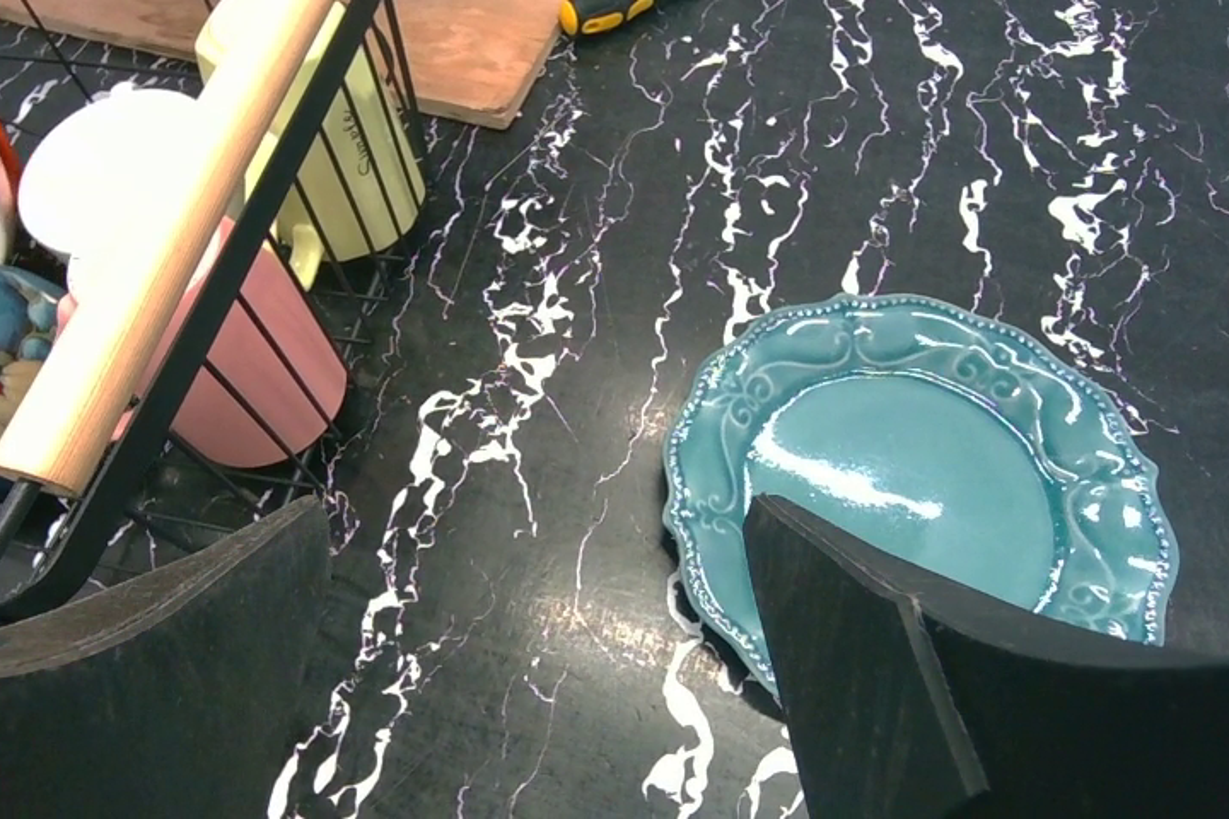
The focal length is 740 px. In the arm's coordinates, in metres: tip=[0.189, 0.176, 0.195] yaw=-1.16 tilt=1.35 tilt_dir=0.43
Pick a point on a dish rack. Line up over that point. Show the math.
Dish rack: at (128, 485)
Where the gripper would land: (580, 663)
Gap right in the image ≈ -0.117 m
Gap up in the image ≈ 0.026 m
Image right, in the arm's axes = (cos(yaw), sin(yaw)) = (cos(-1.16), sin(-1.16)) = (0.399, -0.917)
Image up, in the arm's axes = (-sin(yaw), cos(yaw)) = (0.917, 0.399)
Move = gap right * image right + gap up * image up = -0.117 * (0.399, -0.917) + 0.026 * (0.917, 0.399) = (-0.023, 0.118) m
Target = tip + move = (0.189, 0.176) + (-0.023, 0.118) = (0.166, 0.294) m
Length of the move = sqrt((-0.023)^2 + 0.118^2) = 0.120 m
Lined up already (within 0.02 m)? 0.120 >= 0.02, so no
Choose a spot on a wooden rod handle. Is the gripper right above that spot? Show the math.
Wooden rod handle: at (62, 425)
Where the gripper would land: (580, 663)
Gap right in the image ≈ -0.100 m
Gap up in the image ≈ 0.019 m
Image right, in the arm's axes = (cos(yaw), sin(yaw)) = (cos(-1.16), sin(-1.16)) = (0.399, -0.917)
Image up, in the arm's axes = (-sin(yaw), cos(yaw)) = (0.917, 0.399)
Move = gap right * image right + gap up * image up = -0.100 * (0.399, -0.917) + 0.019 * (0.917, 0.399) = (-0.022, 0.099) m
Target = tip + move = (0.189, 0.176) + (-0.022, 0.099) = (0.167, 0.275) m
Length of the move = sqrt((-0.022)^2 + 0.099^2) = 0.101 m
Lined up (within 0.02 m)? 0.101 >= 0.02, so no
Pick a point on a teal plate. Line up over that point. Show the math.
Teal plate: at (886, 410)
Where the gripper would land: (580, 663)
Gap right in the image ≈ 0.147 m
Gap up in the image ≈ 0.109 m
Image right, in the arm's axes = (cos(yaw), sin(yaw)) = (cos(-1.16), sin(-1.16)) = (0.399, -0.917)
Image up, in the arm's axes = (-sin(yaw), cos(yaw)) = (0.917, 0.399)
Move = gap right * image right + gap up * image up = 0.147 * (0.399, -0.917) + 0.109 * (0.917, 0.399) = (0.159, -0.091) m
Target = tip + move = (0.189, 0.176) + (0.159, -0.091) = (0.348, 0.085) m
Length of the move = sqrt(0.159^2 + (-0.091)^2) = 0.183 m
Lined up already (within 0.02 m)? 0.183 >= 0.02, so no
